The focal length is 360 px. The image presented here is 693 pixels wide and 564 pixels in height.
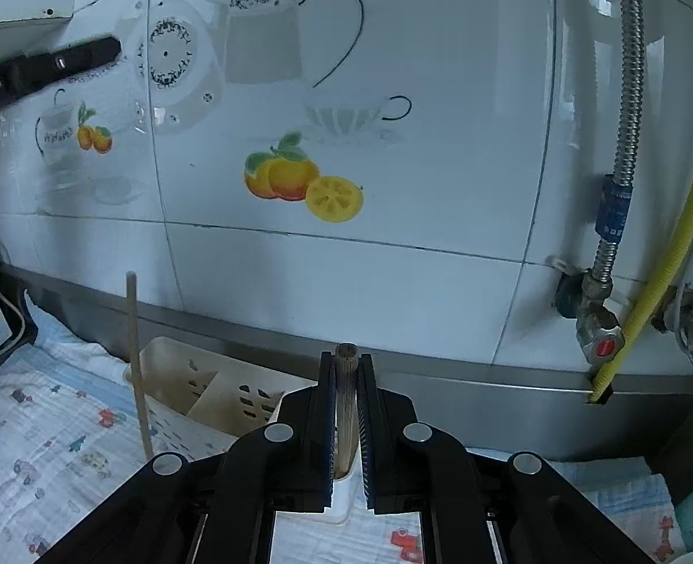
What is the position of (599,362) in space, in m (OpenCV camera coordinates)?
(0.179, 0.058, 0.204)

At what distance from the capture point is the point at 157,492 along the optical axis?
0.189ft

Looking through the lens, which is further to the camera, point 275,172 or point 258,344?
point 258,344

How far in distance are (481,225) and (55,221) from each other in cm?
51.6

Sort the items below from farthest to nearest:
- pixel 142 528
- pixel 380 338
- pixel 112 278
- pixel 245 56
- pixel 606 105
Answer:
pixel 112 278, pixel 380 338, pixel 245 56, pixel 606 105, pixel 142 528

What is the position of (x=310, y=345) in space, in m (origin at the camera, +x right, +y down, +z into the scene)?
(-0.035, 0.061, 0.343)

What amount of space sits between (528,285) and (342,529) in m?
0.273

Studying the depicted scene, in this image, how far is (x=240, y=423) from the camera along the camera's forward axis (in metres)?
0.301

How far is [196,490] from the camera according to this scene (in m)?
0.068

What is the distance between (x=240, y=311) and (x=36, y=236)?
15.10 inches

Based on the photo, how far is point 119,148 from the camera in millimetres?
290

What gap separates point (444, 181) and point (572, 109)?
113 mm

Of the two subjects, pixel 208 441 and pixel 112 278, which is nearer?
pixel 208 441

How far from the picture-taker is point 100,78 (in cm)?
25.4

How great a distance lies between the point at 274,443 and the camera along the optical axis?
0.076 meters

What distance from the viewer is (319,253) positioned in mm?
300

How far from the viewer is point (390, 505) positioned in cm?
6.8

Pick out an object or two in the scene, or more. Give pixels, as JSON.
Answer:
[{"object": "cream holder", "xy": [202, 393]}]
